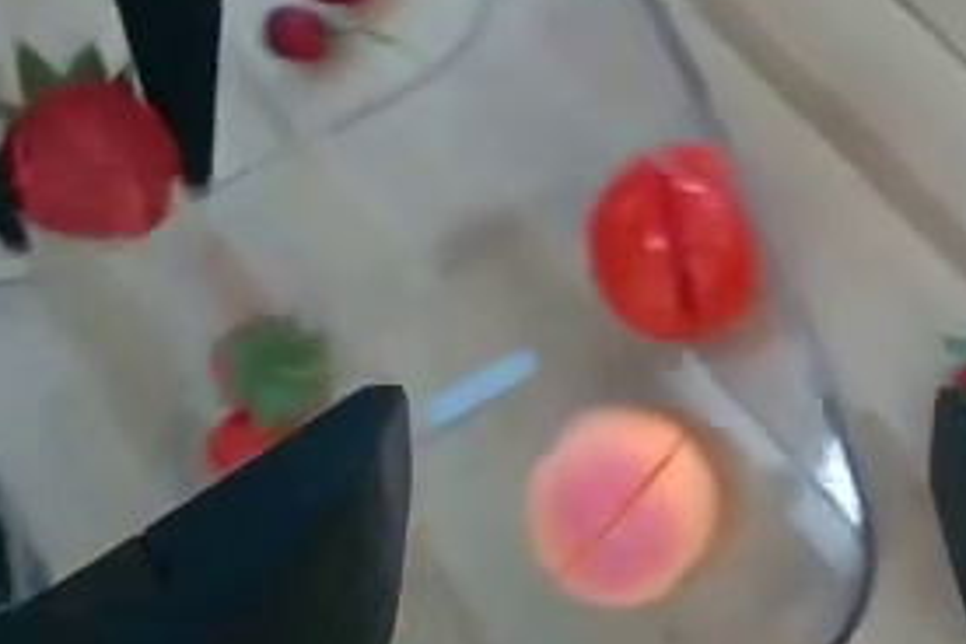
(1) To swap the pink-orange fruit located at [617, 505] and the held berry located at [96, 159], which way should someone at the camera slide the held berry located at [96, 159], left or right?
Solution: Right
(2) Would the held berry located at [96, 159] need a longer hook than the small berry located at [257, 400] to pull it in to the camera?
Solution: No
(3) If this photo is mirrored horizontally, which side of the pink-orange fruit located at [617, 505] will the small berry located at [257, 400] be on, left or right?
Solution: Right
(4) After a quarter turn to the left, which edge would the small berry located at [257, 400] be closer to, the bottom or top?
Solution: Bottom
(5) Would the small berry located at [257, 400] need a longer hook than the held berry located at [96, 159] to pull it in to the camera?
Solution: Yes
